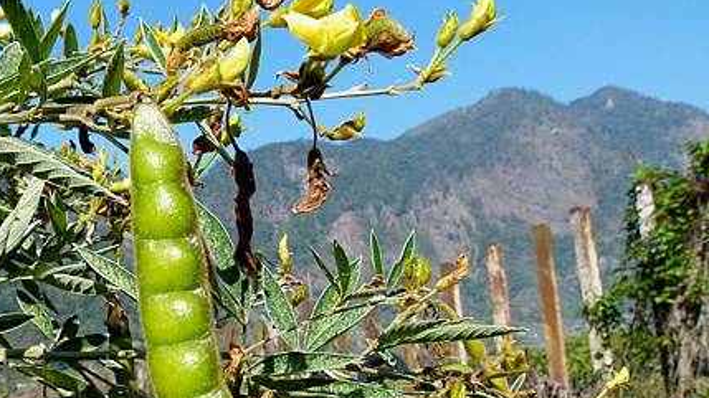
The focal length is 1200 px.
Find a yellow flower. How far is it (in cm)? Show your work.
Location: (329, 32)
Edges: (290, 30), (364, 32)
Size in the image = sqrt((364 - 290)^2 + (32 - 30)^2) = 74 px
Actual size ≈ 1.6 cm
Distance = focal length * actual size / size in the image = 1200 * 1.6 / 74 = 25.9 cm
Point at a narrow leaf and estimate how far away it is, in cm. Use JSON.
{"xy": [12, 5], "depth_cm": 27.1}
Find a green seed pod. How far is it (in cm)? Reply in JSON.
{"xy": [177, 296], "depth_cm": 24.6}
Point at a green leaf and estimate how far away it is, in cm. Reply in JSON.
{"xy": [42, 164], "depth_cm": 29.7}
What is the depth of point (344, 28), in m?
0.26
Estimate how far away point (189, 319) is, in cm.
24.4
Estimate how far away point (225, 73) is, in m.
0.26
